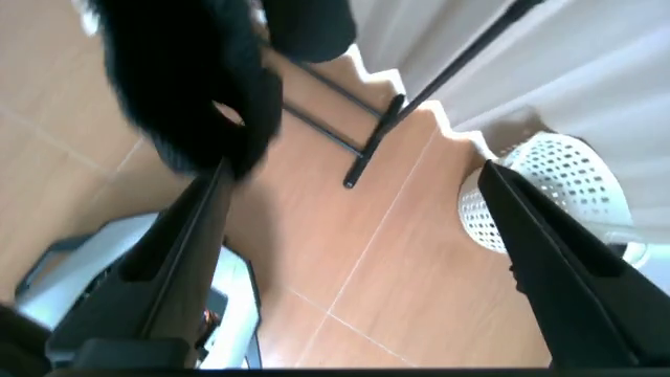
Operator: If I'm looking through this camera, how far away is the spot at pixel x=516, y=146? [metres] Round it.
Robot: 1.17 metres
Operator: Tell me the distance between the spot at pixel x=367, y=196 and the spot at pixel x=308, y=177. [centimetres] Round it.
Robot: 22 centimetres
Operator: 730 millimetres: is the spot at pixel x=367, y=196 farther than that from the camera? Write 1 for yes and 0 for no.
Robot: 1
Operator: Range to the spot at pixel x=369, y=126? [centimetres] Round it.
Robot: 125 centimetres
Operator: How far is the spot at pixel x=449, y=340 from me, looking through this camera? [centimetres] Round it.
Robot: 120 centimetres
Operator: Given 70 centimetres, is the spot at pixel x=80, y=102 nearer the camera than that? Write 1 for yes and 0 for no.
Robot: 0
